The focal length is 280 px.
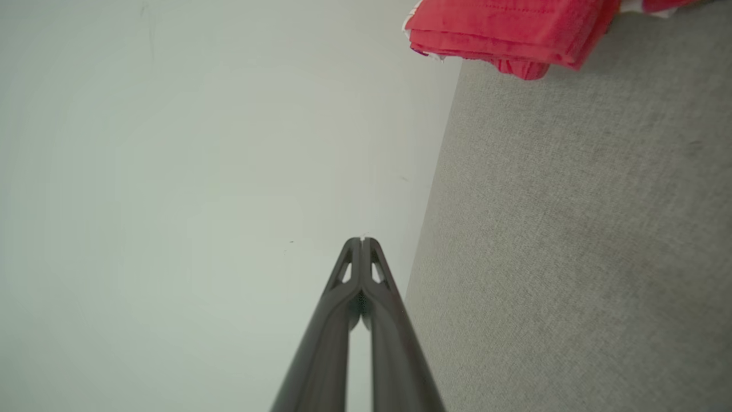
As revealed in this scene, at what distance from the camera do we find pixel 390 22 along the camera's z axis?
1.428 ft
